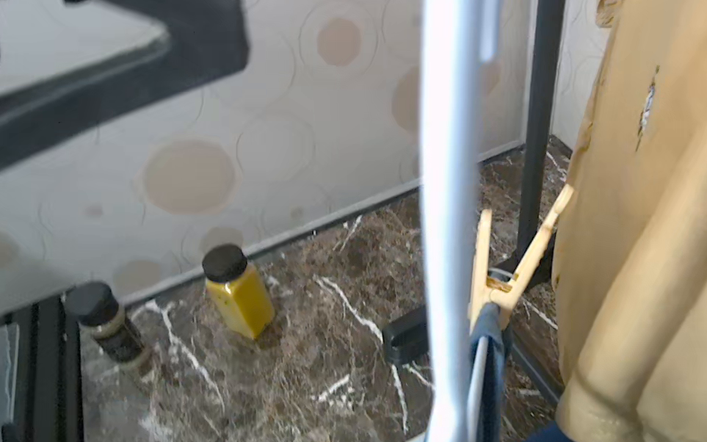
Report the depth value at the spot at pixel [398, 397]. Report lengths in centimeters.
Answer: Around 52.2cm
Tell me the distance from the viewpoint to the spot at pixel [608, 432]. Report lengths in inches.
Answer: Around 7.5in
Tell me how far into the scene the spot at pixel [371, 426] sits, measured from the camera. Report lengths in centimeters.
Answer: Around 50.7cm
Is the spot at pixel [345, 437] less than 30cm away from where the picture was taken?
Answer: No
